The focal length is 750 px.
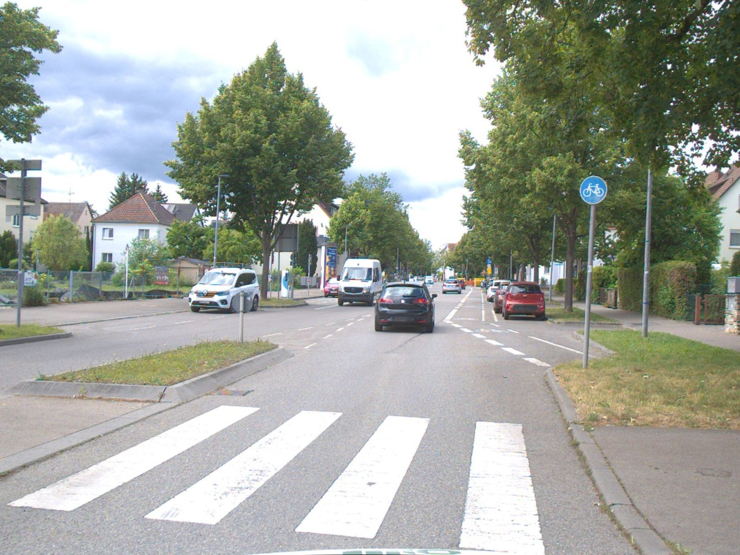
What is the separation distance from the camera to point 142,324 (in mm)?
23640

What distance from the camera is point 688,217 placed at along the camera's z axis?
34.0m

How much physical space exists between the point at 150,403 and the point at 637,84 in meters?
9.10

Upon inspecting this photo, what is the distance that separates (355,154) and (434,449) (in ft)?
109

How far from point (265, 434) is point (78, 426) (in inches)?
76.6

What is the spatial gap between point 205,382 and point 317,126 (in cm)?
2930

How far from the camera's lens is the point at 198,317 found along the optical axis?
27286 millimetres

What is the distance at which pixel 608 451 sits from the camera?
6.78m

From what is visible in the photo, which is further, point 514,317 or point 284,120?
point 284,120

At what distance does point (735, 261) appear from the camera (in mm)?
39594

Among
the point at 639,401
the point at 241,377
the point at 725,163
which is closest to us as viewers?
the point at 639,401

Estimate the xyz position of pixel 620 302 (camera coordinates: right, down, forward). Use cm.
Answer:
(1307, 124, 3912)

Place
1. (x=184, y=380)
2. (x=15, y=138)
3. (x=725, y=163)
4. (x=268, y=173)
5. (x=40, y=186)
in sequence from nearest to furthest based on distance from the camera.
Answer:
(x=184, y=380)
(x=725, y=163)
(x=15, y=138)
(x=40, y=186)
(x=268, y=173)

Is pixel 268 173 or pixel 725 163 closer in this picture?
pixel 725 163

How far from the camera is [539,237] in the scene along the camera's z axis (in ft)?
174

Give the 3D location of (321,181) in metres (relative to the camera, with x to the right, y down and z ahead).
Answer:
(-2.60, -4.94, 40.17)

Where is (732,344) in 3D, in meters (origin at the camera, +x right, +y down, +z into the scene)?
(8.16, 1.44, 16.90)

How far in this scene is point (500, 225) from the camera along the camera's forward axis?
49639 mm

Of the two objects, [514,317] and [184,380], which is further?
[514,317]

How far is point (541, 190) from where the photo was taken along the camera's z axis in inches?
1167

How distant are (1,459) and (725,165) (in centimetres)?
1450

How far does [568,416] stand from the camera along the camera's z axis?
27.8ft

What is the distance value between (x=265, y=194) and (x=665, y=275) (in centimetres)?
2169
